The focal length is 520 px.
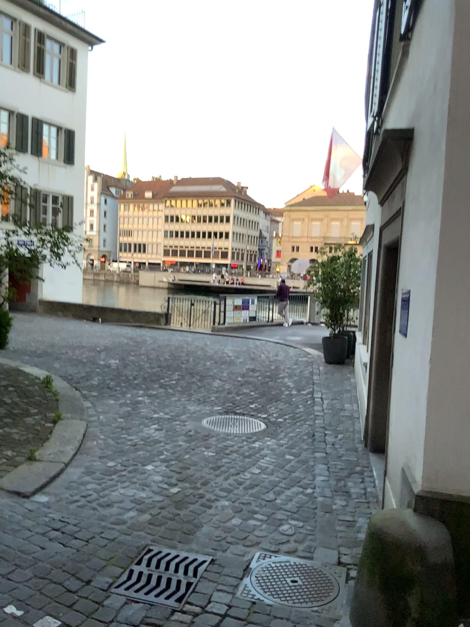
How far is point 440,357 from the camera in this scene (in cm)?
232

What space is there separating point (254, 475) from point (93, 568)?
175 centimetres

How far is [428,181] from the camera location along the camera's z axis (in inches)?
98.7

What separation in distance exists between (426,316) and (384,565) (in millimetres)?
1127

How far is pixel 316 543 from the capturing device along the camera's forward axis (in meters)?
3.16

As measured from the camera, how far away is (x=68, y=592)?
245cm

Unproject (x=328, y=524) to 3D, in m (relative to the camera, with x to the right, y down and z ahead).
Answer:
(0.62, 1.43, 3.43)

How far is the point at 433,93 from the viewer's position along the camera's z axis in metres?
2.47

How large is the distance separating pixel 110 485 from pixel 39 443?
3.16ft

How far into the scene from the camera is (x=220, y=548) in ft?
9.98

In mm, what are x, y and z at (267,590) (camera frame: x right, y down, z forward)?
(166, 1434, 2633)

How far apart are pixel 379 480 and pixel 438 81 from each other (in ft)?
9.90

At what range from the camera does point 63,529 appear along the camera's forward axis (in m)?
3.04

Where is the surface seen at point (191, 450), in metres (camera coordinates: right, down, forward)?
(-0.38, 1.28, 4.62)

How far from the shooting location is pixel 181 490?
379 centimetres

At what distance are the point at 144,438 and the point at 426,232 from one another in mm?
3286

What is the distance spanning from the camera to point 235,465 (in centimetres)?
437
